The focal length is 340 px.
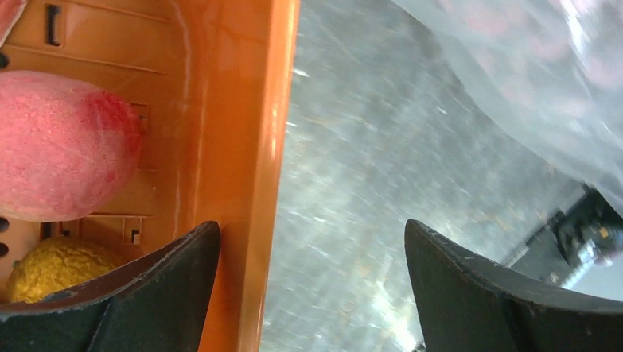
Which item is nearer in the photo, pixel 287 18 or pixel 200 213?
pixel 287 18

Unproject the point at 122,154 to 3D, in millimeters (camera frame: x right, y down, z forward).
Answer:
(-91, -10, 166)

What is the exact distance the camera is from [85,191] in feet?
0.511

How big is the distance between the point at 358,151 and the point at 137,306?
0.259 metres

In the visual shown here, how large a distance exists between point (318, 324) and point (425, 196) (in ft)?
0.556

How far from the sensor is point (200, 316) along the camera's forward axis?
0.119m

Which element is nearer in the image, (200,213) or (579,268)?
(200,213)

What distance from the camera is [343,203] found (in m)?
0.321

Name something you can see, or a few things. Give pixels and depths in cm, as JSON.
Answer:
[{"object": "pinkish-red rounded toy fruit", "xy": [53, 146], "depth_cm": 14.5}]

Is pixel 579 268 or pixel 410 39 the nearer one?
pixel 410 39

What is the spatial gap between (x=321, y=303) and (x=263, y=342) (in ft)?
0.206

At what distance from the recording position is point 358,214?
0.330 m

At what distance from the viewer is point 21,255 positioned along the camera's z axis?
17.9 cm

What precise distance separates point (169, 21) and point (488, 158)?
1.146 ft

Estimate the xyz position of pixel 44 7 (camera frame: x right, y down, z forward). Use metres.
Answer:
(-0.134, -0.084, 0.174)

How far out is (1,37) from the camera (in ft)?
0.538

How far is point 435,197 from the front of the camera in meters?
0.366

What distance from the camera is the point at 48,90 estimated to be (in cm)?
15.0
